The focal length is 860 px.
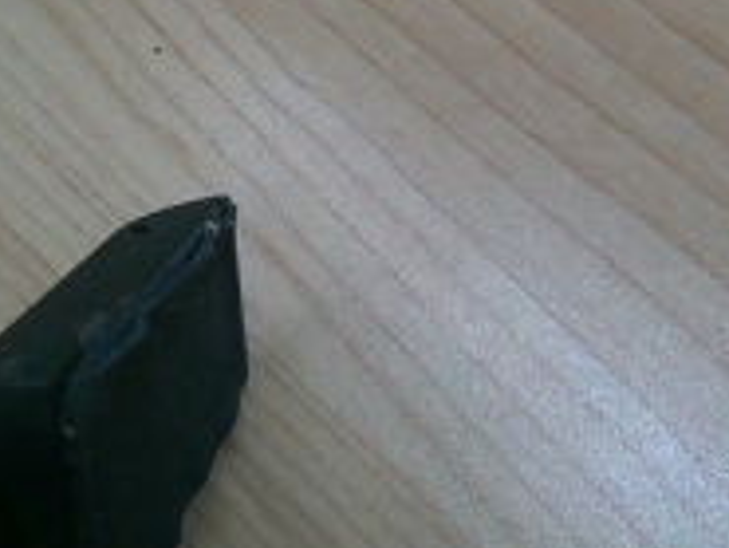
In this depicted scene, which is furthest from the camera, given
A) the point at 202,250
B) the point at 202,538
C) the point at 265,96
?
the point at 265,96

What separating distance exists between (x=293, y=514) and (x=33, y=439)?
0.148ft

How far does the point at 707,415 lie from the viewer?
0.097m

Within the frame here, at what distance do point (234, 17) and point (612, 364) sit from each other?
2.99 inches

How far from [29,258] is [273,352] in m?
0.036

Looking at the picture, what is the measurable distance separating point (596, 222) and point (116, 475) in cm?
6.8

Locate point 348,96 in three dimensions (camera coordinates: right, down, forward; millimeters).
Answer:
(-2, -25, 122)

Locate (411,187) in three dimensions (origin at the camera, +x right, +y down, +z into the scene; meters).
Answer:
(0.007, -0.012, 0.115)

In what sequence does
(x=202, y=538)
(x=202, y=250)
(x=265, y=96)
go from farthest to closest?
(x=265, y=96) > (x=202, y=538) > (x=202, y=250)

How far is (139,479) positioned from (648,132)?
0.079 metres

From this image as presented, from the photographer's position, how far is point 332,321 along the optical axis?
109mm

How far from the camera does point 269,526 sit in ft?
0.330

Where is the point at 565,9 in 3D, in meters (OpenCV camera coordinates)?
(0.030, -0.040, 0.123)

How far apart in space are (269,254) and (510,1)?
0.052 metres

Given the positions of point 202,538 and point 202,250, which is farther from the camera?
point 202,538

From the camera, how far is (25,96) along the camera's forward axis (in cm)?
13.0

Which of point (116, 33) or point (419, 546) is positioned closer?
point (419, 546)

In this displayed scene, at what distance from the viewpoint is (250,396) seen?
0.108 metres

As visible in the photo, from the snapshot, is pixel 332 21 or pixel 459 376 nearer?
pixel 459 376

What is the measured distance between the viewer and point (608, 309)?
4.10 inches

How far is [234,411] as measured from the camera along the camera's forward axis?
10.3cm

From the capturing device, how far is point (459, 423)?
102 mm

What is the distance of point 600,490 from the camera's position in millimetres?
96
